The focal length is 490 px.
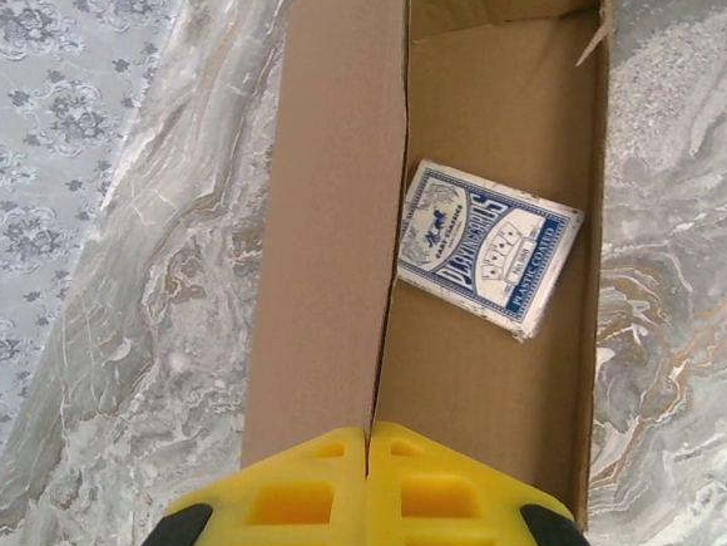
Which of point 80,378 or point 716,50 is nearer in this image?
point 716,50

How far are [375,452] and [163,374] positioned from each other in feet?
1.156

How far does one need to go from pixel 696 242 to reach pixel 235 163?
0.296m

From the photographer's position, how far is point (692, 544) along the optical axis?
0.708ft

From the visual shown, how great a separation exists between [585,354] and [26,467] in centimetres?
51.3

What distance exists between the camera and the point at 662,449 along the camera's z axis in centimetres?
22.4

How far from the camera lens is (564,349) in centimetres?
24.4

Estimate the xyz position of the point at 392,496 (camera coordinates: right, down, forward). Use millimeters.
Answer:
(4, 30, 65)

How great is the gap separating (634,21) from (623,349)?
0.163 m

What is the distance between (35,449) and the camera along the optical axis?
0.464 metres

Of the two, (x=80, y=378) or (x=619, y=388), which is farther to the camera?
(x=80, y=378)

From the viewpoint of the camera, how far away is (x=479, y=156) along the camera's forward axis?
27.3 centimetres

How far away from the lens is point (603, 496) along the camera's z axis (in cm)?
23.4

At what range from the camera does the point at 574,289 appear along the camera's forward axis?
0.243 meters

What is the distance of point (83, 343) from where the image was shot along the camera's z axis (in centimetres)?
44.1

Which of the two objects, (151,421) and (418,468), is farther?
(151,421)

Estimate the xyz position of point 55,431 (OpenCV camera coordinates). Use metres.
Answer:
(-0.286, 0.147, 0.451)

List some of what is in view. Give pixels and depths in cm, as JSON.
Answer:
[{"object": "blue-and-white card packet", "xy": [490, 246], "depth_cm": 24.9}]
